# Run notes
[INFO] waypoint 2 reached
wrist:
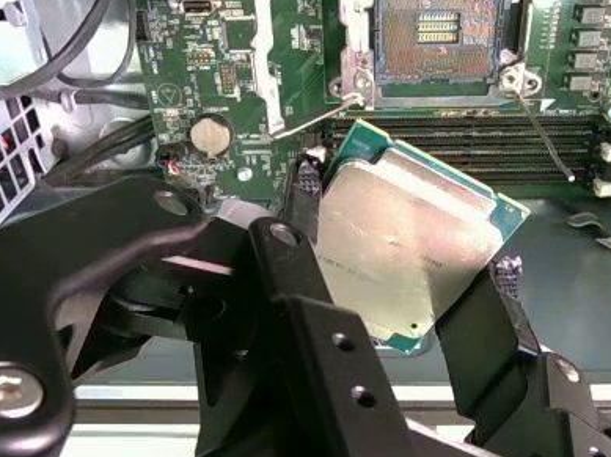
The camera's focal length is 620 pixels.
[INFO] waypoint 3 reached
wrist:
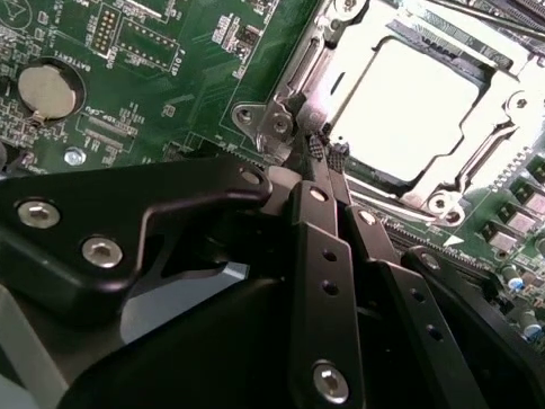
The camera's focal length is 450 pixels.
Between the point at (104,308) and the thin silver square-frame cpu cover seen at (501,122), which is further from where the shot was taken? the thin silver square-frame cpu cover seen at (501,122)
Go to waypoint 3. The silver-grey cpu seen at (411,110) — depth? 151 mm
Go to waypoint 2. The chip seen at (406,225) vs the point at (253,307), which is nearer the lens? the point at (253,307)
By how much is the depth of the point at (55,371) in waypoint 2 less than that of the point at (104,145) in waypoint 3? 103 mm
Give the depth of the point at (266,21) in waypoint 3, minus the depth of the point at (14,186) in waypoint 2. -170 mm
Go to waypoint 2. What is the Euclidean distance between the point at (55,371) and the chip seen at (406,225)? 93 mm
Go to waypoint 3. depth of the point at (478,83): 146 mm
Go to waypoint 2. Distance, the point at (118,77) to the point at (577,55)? 227 mm
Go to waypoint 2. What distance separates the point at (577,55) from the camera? 287 mm
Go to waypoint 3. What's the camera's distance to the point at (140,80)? 158 mm
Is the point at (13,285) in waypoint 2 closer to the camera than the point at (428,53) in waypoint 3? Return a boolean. true
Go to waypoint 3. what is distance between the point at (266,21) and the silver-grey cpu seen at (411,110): 57 mm
